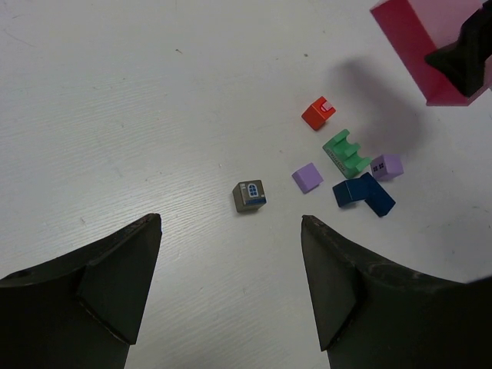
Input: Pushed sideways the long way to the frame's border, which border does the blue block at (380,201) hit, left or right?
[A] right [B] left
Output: [B]
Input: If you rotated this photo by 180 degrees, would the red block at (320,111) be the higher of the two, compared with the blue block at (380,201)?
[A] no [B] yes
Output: [A]
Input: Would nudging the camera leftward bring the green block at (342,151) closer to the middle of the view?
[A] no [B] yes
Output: [A]
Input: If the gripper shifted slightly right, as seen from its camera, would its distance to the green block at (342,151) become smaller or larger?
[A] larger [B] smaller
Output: [B]
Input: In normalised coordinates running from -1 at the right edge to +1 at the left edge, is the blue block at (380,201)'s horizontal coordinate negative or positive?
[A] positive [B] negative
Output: [B]
